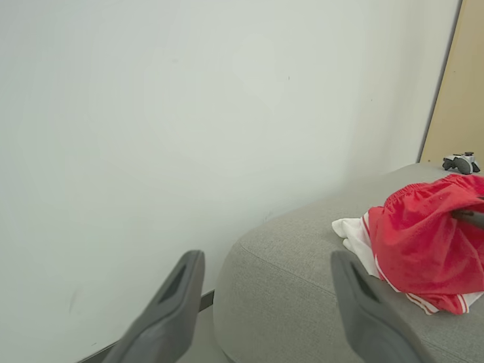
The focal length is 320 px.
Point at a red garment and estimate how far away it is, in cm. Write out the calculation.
Position in the image: (441, 258)
Endpoints: (441, 309), (446, 176)
Size in pixels = √((446 - 441)² + (309 - 176)²) = 133 px
True size ≈ 16.6 cm
Distance = focal length × true size / size in pixels = 320 × 16.6 / 133 = 39.9 cm
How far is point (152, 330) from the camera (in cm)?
7.2
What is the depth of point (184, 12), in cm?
59.3
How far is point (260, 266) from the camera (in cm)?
53.7
